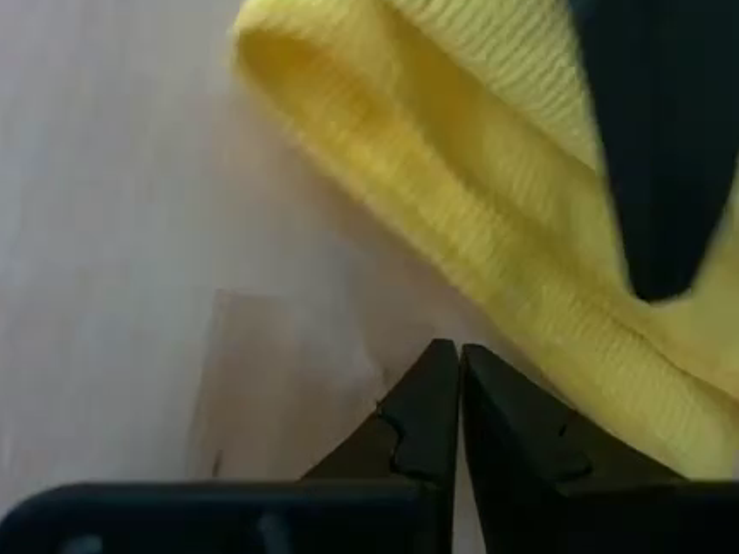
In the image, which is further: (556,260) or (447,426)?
(556,260)

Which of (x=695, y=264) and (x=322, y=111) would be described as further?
(x=322, y=111)

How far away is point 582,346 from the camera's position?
0.105 meters

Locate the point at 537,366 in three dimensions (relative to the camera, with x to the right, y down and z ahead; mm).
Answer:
(33, 17, 105)

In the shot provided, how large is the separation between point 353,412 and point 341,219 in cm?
3.5

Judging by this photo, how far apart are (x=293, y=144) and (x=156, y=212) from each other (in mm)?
27

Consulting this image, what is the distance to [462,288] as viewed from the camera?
101mm

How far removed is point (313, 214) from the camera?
103mm

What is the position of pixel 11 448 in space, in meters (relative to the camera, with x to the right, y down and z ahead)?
(-0.054, 0.026, 0.087)

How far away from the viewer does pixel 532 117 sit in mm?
85

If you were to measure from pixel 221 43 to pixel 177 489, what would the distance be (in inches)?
3.60

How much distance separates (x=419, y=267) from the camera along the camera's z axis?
105mm

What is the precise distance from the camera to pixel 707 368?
0.103 meters

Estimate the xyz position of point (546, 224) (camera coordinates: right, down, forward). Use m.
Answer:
(0.033, -0.010, 0.100)

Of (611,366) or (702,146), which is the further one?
(611,366)

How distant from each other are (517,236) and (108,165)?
0.241 ft

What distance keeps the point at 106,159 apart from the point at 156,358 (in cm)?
3.5

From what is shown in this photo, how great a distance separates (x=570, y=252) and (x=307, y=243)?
0.049 m

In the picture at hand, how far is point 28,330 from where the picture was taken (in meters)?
0.090

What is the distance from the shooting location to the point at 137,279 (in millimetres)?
95

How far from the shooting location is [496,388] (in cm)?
8.2
